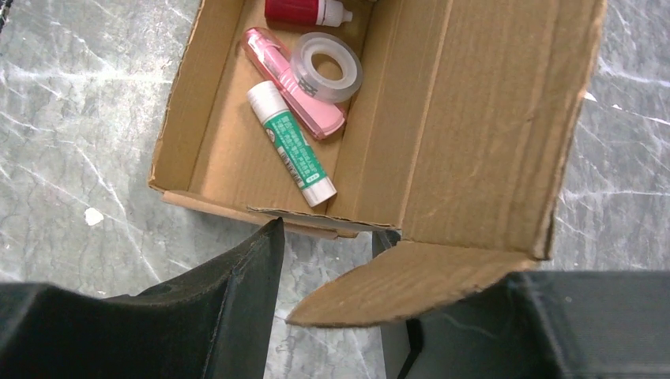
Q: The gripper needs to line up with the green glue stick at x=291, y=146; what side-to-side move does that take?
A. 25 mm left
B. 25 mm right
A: A
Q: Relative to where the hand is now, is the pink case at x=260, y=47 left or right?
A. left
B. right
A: A
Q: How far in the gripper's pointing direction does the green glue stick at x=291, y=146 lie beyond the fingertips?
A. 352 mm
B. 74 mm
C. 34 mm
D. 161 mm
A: B
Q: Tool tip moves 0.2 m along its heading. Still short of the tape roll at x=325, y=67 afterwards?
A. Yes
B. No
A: B
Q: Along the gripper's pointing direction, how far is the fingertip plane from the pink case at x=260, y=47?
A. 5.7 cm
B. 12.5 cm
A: B
